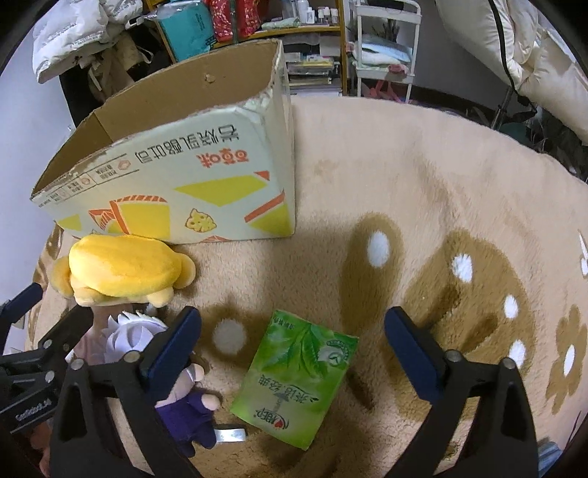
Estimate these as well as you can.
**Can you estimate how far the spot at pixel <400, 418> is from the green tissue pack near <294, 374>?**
Approximately 8.6 cm.

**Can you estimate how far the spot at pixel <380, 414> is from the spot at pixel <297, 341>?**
Approximately 8.1 cm.

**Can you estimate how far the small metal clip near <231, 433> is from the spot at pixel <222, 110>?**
Approximately 18.9 cm.

